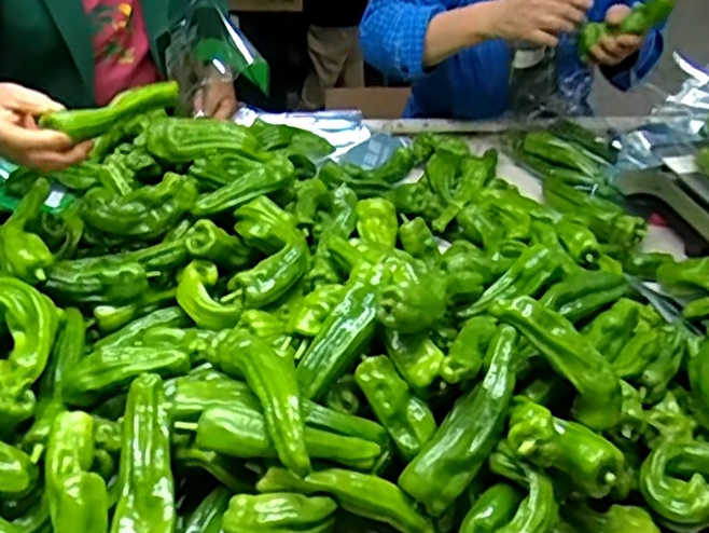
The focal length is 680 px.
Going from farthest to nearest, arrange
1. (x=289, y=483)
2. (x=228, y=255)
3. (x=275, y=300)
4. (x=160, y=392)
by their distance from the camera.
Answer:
1. (x=228, y=255)
2. (x=275, y=300)
3. (x=160, y=392)
4. (x=289, y=483)

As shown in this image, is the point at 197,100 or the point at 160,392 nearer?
the point at 160,392

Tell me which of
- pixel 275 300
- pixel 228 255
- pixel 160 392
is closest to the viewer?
pixel 160 392

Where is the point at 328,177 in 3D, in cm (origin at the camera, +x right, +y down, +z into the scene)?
(-4.0, -13.4, 102.7)

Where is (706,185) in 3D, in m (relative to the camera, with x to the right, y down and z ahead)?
(0.463, -0.107, 0.894)

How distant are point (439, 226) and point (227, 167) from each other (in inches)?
11.65

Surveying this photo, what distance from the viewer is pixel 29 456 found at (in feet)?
1.841

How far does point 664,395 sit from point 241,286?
419mm

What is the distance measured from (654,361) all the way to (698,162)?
410mm

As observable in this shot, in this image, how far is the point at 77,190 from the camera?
0.860 m

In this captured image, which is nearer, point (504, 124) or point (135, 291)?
point (135, 291)

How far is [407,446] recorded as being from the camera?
1.848ft

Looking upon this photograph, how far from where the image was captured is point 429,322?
22.79 inches

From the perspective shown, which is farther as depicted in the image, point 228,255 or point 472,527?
point 228,255

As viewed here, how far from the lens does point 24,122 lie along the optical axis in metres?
0.656

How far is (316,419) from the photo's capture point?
20.95 inches

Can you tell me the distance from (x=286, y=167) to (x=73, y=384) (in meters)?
0.363

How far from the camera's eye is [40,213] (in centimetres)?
71.4

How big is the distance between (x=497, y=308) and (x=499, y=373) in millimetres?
60

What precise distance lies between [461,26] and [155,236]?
1.776 ft

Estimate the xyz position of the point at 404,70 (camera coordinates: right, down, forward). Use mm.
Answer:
(77, -299, 1040)

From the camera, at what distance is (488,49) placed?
1131 mm

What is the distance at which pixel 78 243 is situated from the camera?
31.38 inches
